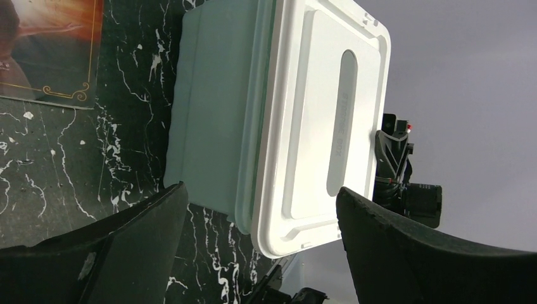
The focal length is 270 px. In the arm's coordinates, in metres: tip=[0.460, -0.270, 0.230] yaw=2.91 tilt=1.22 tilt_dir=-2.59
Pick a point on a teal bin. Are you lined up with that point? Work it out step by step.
Teal bin: at (222, 66)
Spot straight below the gripper: (53, 157)
Gap right in the image ≈ 0.132 m
Gap up in the image ≈ 0.091 m
Image right, in the arm's axes = (cos(yaw), sin(yaw)) = (cos(2.91), sin(2.91)) = (-0.973, 0.230)
Image up, in the arm's axes = (-sin(yaw), cos(yaw)) = (-0.230, -0.973)
Move = gap right × image right + gap up × image up = 0.132 × (-0.973, 0.230) + 0.091 × (-0.230, -0.973) = (-0.149, -0.058) m
New position = tip + move = (0.460, -0.270) + (-0.149, -0.058) = (0.311, -0.328) m
Distance to move = √((-0.149)² + (-0.058)²) = 0.160 m
Lined up (within 0.02 m)? 0.160 ≥ 0.02, so no
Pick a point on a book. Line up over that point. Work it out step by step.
Book: at (49, 28)
Spot straight below the gripper: (53, 157)
Gap right in the image ≈ 0.001 m
Gap up in the image ≈ 0.108 m
Image right, in the arm's axes = (cos(yaw), sin(yaw)) = (cos(2.91), sin(2.91)) = (-0.973, 0.230)
Image up, in the arm's axes = (-sin(yaw), cos(yaw)) = (-0.230, -0.973)
Move = gap right × image right + gap up × image up = 0.001 × (-0.973, 0.230) + 0.108 × (-0.230, -0.973) = (-0.026, -0.105) m
New position = tip + move = (0.460, -0.270) + (-0.026, -0.105) = (0.434, -0.375) m
Distance to move = √((-0.026)² + (-0.105)²) = 0.108 m
Lined up before the move (within 0.02 m)? 0.108 ≥ 0.02, so no
